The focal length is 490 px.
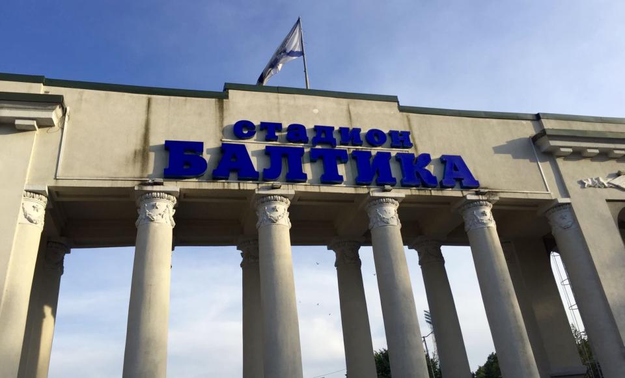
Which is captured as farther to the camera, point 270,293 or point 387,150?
point 387,150

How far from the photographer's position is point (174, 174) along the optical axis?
24.0m

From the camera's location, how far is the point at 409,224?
33.2 m

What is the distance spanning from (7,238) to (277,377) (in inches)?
505

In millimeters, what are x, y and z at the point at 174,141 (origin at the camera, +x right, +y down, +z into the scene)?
(-6989, -2412, 25062)

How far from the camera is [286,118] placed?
27859 millimetres

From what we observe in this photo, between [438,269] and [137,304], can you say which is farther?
[438,269]

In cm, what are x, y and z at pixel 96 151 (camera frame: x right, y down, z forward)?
(-1047, -180, 2395)

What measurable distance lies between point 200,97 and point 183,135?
8.93 feet

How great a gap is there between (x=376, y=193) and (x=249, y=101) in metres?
8.78

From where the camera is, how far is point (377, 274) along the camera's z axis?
24.9m

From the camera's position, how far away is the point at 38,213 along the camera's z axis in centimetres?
2217

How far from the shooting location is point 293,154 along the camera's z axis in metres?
26.4

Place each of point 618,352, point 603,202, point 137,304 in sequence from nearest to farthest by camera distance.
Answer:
point 137,304
point 618,352
point 603,202

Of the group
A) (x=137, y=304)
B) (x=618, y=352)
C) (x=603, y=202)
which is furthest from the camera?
(x=603, y=202)

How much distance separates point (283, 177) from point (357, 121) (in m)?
6.22

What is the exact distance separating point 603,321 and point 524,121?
12944 mm

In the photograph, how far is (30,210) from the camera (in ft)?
71.9

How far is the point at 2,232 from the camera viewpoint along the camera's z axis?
20.9m

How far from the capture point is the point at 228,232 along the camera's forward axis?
30.5 m

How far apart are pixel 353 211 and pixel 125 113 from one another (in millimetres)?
13432

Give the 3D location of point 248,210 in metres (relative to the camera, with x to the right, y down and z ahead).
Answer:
(-3.55, 1.19, 27.33)

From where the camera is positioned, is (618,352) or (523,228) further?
(523,228)
